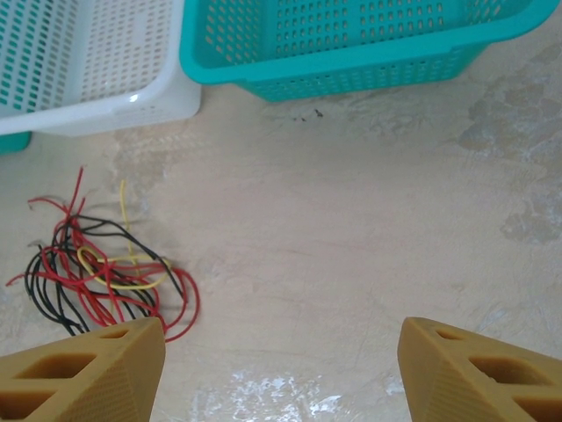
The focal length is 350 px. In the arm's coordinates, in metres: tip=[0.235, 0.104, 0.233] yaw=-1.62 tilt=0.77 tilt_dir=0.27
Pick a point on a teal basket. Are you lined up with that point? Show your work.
Teal basket: pixel (282, 48)
Spot straight below the gripper: (359, 309)
Error right in the image ~ -0.065 m
Error up in the image ~ 0.270 m
Image right, in the arm's axes = (cos(yaw), sin(yaw)) = (cos(-1.62), sin(-1.62)) = (-0.049, -0.999)
Image up, in the arm's axes = (-sin(yaw), cos(yaw)) = (0.999, -0.049)
Move = error right * image right + error up * image up = -0.065 * (-0.049, -0.999) + 0.270 * (0.999, -0.049) = (0.273, 0.052) m
Target = tip + move = (0.235, 0.104) + (0.273, 0.052) = (0.508, 0.156) m
Length of the move = sqrt(0.273**2 + 0.052**2) = 0.278 m
Lined up (within 0.02 m)? 0.278 >= 0.02, so no
